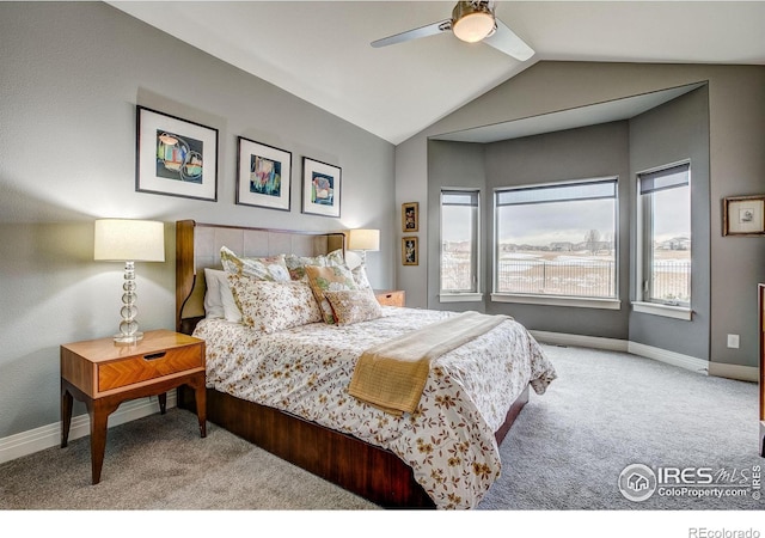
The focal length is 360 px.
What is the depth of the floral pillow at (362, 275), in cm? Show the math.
Edge pixels: (361, 263), (368, 289)
Real span: about 24.2 cm
Apparent span = sqrt((368 - 361)^2 + (289 - 263)^2) = 27 px
Depth = focal length * real span / apparent span = 360 * 24.2 / 27 = 322.7 cm
